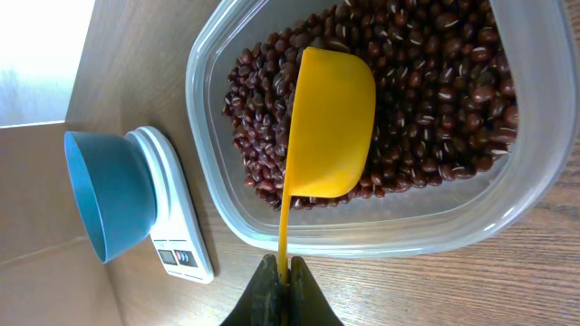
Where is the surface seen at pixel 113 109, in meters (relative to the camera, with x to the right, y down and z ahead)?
(-0.336, -0.103, 0.565)

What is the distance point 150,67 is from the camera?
39.6cm

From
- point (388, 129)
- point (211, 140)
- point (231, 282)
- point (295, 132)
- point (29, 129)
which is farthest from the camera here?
point (29, 129)

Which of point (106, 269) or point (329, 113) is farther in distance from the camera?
point (106, 269)

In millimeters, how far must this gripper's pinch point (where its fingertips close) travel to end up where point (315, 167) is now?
38

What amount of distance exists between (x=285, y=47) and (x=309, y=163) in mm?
68

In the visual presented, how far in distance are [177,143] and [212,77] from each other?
236mm

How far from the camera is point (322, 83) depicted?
0.361ft

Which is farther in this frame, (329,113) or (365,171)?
(365,171)

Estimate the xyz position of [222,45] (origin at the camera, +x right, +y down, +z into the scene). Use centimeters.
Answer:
(-3.3, -6.0, 15.1)

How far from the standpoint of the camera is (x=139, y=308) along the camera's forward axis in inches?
30.30

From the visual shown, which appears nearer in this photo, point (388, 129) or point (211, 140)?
point (388, 129)

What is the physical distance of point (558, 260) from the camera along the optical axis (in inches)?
4.86

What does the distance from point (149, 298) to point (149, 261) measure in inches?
5.29

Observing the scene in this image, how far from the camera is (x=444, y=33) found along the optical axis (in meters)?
0.114

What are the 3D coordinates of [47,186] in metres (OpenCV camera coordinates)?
(-0.804, 0.079, 0.977)

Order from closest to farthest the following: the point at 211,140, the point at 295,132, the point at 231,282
the point at 295,132
the point at 211,140
the point at 231,282

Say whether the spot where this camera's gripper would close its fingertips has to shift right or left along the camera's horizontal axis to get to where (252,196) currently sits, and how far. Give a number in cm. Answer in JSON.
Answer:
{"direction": "left", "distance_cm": 2.1}

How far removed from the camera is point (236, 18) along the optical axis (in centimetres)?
13.5

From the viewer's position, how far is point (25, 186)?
943mm

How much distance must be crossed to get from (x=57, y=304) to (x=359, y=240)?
3.982ft

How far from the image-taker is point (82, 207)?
1.396ft

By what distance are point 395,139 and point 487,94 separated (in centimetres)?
3.9

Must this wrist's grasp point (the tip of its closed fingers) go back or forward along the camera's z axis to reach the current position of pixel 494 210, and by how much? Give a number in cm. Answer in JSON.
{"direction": "back", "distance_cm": 2.3}

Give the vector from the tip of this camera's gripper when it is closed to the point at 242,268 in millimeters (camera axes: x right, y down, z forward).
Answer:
(-49, 81, 226)

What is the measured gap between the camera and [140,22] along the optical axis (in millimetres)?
394

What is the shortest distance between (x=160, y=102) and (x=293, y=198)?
0.307 metres
